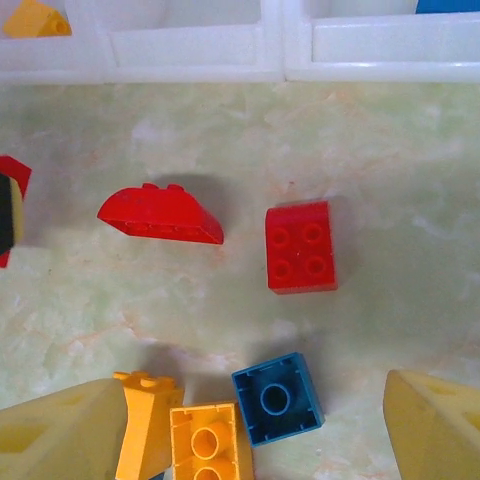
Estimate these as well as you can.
Along the tool axis, the blue brick at pixel column 280, row 407 sits beyond the tool tip by 6 centimeters.
The remaining forward travel before the fingers are even with the yellow brick at pixel column 34, row 19 is 25 centimeters.
Measured left/right from the fingertips, the yellow brick at pixel column 34, row 19 sits 16 centimeters left.
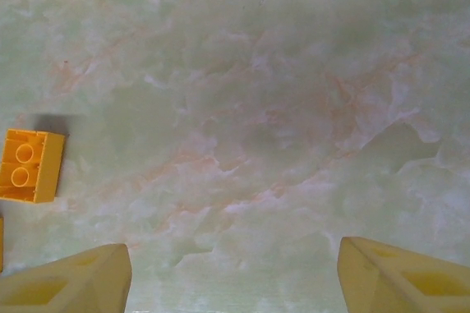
Along the tool axis, the yellow block at pixel column 32, row 154 sits beyond the tool tip by 12 centimeters.
Measured left/right from the fingertips, the yellow block at pixel column 32, row 154 sits 13 centimeters left.
